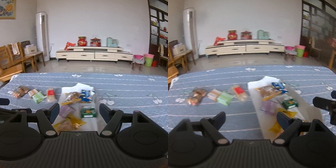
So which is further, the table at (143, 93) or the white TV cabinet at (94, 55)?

The white TV cabinet is farther.

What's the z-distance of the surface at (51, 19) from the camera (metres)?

The camera is 2.39 m from the surface at (51, 19).

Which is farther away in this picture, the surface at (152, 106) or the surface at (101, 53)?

The surface at (101, 53), I'd say.

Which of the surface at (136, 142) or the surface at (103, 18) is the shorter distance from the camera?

It's the surface at (136, 142).

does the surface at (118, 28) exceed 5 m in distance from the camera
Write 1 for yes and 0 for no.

0

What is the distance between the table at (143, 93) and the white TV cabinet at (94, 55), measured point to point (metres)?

Estimated: 2.24 m.

